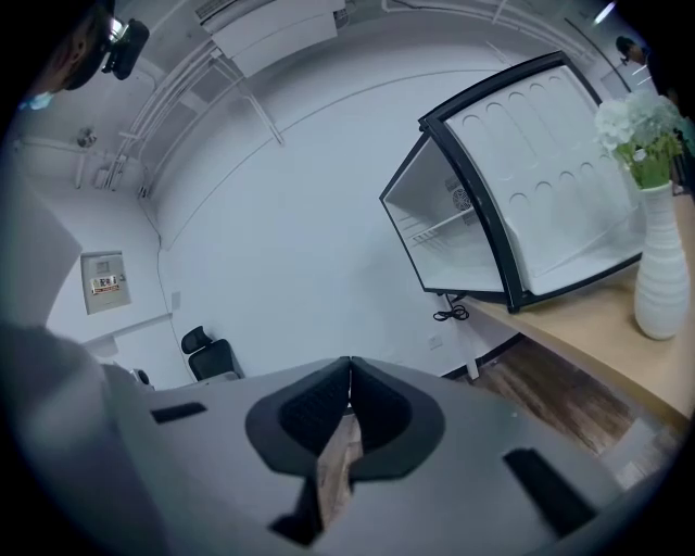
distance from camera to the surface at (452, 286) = 20.2 inches
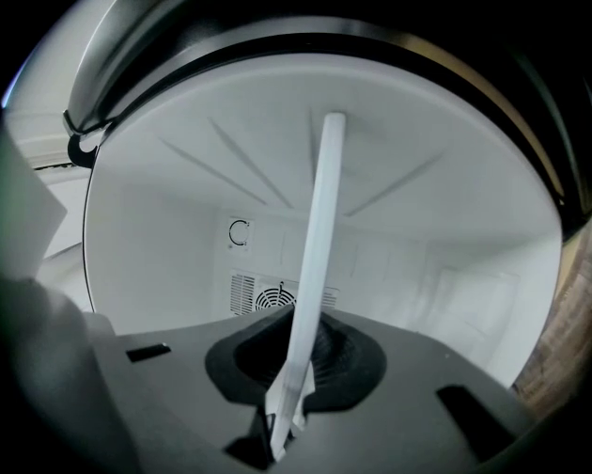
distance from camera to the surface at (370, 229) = 8.2 inches
